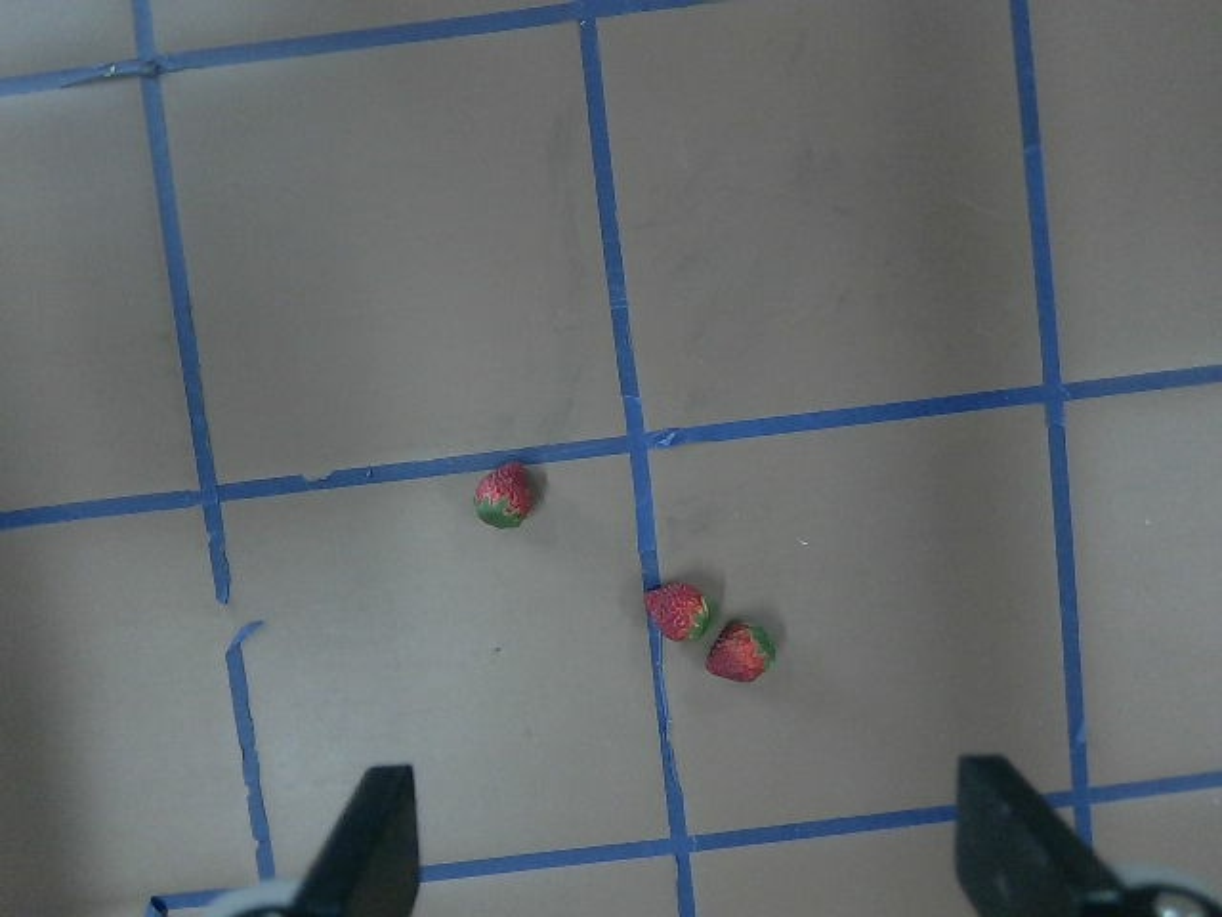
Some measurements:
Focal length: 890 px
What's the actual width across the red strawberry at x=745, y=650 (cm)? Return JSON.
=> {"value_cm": 3.2}
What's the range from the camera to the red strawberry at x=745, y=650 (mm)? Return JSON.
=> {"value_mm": 481}
